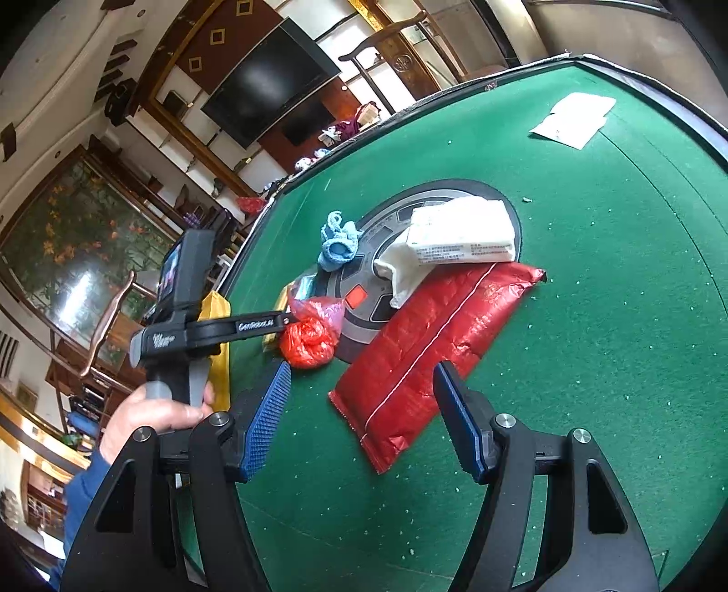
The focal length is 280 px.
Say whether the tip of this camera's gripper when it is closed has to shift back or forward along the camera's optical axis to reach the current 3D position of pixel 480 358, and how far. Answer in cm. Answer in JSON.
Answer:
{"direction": "forward", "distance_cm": 3.9}

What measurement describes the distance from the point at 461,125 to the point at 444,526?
1.626 ft

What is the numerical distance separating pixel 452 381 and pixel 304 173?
739mm

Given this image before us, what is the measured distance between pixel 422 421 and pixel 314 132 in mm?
2781

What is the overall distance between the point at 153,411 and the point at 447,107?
0.636 meters

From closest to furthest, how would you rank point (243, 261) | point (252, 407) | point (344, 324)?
point (252, 407), point (344, 324), point (243, 261)

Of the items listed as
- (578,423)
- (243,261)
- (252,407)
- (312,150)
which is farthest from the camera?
(312,150)

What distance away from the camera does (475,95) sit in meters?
0.414

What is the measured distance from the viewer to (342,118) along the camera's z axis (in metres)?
2.187

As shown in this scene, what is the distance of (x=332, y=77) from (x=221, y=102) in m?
1.120

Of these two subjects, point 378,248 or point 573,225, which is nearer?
point 573,225

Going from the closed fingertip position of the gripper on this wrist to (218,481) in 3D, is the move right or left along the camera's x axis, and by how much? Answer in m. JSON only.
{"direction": "left", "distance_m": 0.035}

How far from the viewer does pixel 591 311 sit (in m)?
0.134

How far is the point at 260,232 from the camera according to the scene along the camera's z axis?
64.6 centimetres

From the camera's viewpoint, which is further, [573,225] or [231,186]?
[231,186]

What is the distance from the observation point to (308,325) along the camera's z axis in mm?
256

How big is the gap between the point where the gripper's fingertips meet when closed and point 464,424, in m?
0.061

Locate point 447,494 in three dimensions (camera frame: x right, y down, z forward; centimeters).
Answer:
(5.0, 11.3, 12.8)

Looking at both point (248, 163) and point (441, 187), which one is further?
point (248, 163)

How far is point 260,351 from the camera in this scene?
348 mm

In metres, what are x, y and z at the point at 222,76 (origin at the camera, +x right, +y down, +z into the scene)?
(-1.293, -2.076, 1.775)

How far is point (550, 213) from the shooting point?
0.193 m

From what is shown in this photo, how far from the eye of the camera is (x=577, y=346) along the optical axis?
0.427 feet

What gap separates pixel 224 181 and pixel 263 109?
3.559 feet

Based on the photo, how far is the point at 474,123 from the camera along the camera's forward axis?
35.1 centimetres

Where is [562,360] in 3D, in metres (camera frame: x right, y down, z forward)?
(0.119, 0.037, 0.133)

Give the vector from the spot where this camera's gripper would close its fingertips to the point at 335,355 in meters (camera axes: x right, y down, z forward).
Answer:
(-0.025, 0.017, 0.131)
